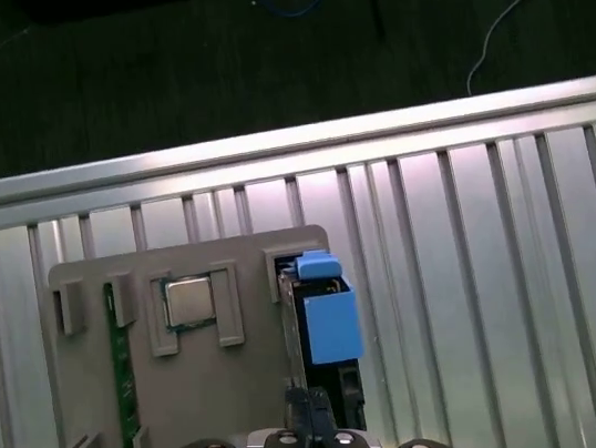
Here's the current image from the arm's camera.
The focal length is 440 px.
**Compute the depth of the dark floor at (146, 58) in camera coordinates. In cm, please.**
115.2 cm.

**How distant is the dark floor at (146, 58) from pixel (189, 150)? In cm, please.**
96.8 cm.

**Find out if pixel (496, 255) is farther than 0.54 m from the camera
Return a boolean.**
False

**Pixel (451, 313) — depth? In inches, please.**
13.2 in.

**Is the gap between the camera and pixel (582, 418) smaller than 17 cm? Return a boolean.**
False

